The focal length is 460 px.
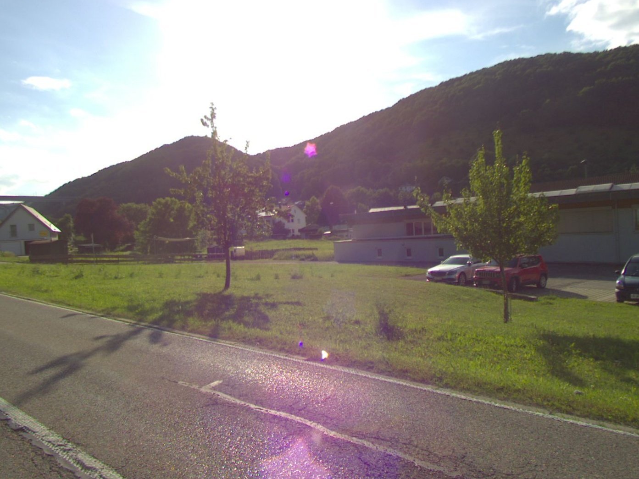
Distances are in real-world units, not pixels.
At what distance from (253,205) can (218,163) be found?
272cm

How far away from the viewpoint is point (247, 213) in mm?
18677

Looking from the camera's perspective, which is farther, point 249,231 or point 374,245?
point 374,245

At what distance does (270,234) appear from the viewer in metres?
19.4

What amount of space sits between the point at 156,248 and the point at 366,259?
36.6m

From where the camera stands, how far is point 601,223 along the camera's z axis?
32414 mm

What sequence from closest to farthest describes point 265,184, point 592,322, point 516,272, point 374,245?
point 592,322, point 265,184, point 516,272, point 374,245

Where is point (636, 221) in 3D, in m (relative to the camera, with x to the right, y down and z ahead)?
(20.44, -1.16, 31.19)

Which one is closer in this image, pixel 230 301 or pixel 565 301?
pixel 230 301

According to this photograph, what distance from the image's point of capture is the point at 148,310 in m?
10.7

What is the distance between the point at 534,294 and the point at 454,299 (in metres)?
5.94

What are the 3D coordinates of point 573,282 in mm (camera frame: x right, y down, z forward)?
(13497, 2208, 25532)

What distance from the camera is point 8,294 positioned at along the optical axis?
501 inches

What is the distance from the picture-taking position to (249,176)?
1740 cm

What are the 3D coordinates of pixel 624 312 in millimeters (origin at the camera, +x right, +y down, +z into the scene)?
(10099, 2359, 16068)

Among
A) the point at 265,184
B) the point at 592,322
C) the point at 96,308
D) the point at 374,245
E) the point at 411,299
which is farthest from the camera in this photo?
the point at 374,245

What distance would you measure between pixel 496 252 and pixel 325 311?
170 inches

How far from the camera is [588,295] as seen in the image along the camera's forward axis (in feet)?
67.4

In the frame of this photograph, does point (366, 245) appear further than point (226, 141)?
Yes

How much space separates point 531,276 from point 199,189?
15647mm

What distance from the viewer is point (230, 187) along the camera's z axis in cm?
1770

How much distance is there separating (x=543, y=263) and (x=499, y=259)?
13559mm

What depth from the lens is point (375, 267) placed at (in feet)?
118
